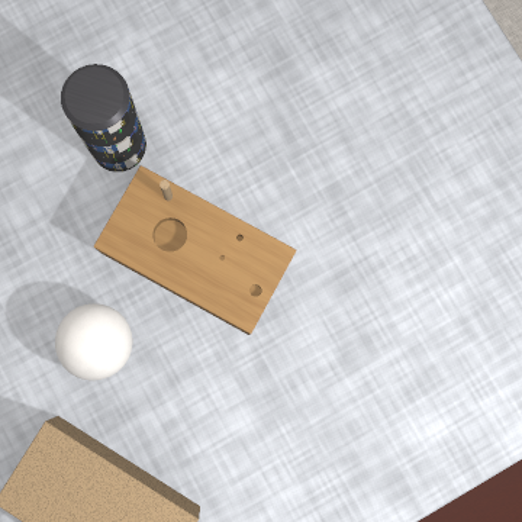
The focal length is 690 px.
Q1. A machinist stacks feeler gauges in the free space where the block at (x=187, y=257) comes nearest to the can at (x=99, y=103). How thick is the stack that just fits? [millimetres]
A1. 14

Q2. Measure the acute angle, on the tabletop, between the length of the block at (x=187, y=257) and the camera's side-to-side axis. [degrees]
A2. 28

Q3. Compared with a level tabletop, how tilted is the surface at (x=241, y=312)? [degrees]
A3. 0

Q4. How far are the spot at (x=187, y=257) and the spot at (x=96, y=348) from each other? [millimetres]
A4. 109

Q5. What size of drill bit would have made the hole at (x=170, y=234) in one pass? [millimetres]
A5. 30

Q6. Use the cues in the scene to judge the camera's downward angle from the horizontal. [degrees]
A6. 82

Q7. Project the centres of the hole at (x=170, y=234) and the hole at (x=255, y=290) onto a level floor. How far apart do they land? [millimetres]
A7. 88

